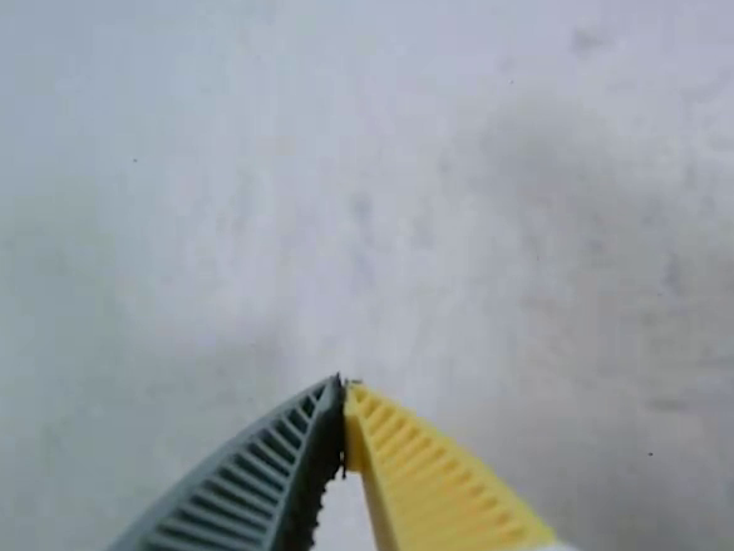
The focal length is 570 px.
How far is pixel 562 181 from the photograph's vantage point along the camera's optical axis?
19.2cm

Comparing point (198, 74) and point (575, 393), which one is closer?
point (575, 393)

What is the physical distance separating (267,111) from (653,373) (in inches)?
6.23

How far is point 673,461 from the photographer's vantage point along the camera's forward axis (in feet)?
0.518

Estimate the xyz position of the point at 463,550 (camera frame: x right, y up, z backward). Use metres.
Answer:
(0.014, -0.039, -0.081)

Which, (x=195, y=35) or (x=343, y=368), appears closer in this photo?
(x=343, y=368)

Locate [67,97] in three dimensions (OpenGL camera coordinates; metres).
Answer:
(-0.114, 0.068, -0.219)

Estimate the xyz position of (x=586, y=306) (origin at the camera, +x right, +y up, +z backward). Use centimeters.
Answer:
(6.9, -1.0, -17.6)

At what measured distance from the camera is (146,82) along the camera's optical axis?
0.723 ft

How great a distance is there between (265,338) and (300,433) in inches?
3.00

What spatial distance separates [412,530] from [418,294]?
0.101 metres

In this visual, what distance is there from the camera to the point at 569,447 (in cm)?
16.1

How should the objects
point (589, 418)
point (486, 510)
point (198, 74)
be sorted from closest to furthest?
point (486, 510), point (589, 418), point (198, 74)

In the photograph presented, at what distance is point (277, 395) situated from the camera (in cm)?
17.1

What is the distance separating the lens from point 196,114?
21.3 cm

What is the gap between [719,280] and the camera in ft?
0.576

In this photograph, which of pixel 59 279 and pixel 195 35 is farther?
pixel 195 35

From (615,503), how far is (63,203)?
20.1cm

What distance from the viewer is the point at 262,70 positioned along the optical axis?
219mm

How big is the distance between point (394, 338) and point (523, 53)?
4.72 inches

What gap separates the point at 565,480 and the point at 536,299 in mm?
54

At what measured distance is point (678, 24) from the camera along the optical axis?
210 mm

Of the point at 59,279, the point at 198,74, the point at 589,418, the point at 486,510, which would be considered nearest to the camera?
the point at 486,510
